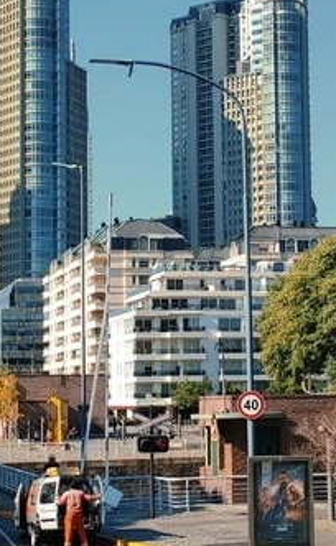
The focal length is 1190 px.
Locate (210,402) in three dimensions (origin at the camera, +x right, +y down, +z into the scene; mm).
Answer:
(1536, 4723, 43160)

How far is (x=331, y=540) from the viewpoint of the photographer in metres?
27.5

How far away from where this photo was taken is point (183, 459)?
1945 inches

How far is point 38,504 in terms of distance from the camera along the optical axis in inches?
1132

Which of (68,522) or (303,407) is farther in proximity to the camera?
(303,407)

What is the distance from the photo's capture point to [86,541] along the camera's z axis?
91.2ft

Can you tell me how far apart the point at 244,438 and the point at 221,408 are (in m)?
1.45

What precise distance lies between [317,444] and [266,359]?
17.5 metres

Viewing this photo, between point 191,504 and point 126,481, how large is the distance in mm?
5535

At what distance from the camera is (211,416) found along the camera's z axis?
138 ft

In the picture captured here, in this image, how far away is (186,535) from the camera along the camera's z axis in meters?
29.5

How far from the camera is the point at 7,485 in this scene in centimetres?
4545

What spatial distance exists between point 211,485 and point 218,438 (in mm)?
1774

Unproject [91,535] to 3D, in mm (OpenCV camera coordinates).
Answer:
(-1900, 6535, 29449)

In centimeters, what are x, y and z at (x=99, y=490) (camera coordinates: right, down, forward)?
(-185, 592, 3213)

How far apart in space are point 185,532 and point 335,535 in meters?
4.05

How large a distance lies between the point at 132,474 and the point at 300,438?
10714 millimetres

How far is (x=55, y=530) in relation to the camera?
28359 millimetres

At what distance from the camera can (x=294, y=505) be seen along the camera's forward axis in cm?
2191
